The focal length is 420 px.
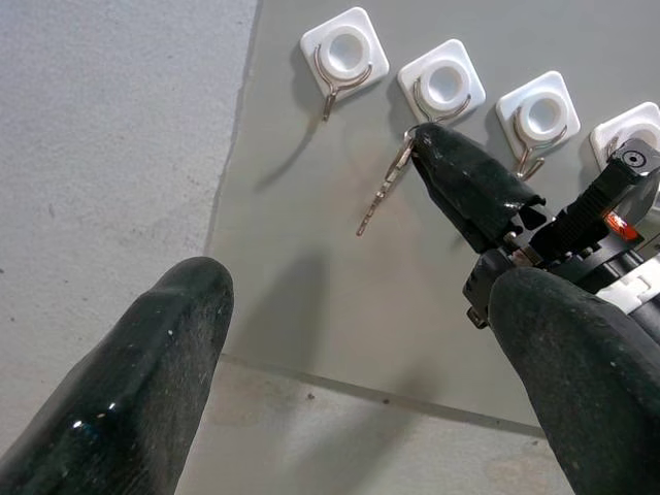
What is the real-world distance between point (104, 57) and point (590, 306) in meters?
0.27

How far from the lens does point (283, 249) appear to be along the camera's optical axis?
264 millimetres

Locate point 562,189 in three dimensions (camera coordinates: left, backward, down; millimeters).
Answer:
(-138, -258, -34)

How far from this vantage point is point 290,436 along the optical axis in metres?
0.30

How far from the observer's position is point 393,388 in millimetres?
290

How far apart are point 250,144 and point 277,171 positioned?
23mm

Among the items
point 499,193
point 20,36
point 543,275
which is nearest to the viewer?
point 543,275

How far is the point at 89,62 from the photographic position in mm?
239

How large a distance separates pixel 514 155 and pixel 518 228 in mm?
99

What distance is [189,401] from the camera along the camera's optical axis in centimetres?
7.4

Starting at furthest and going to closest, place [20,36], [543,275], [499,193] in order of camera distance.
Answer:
[20,36] > [499,193] > [543,275]

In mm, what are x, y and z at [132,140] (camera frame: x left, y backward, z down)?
(122, -249, -62)

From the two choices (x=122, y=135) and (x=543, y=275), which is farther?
(x=122, y=135)

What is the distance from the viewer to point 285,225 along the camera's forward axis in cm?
26.1

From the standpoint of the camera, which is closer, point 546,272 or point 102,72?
point 546,272

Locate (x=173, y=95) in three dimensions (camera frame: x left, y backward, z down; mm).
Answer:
(95, -244, -87)

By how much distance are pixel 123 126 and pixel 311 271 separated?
0.14 m

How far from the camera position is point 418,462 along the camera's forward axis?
30.6cm

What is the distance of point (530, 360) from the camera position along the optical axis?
0.09 metres

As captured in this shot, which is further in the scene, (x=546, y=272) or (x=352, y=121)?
(x=352, y=121)

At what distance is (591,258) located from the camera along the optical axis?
0.487ft

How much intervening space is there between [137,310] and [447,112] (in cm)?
21.8

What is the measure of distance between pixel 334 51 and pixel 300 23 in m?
0.03
